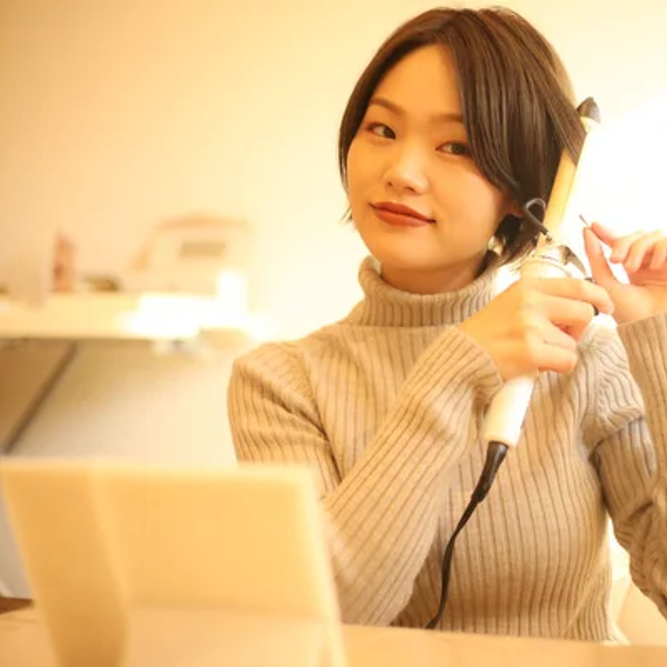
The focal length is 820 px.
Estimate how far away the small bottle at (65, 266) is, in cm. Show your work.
Edges: (63, 233), (64, 292)
Physical span ≈ 14.2 cm
Apparent span = √((64 − 63)² + (292 − 233)²) = 59 px
Distance = focal length × physical span ÷ apparent span = 820 × 14.2 ÷ 59 = 197.4 cm
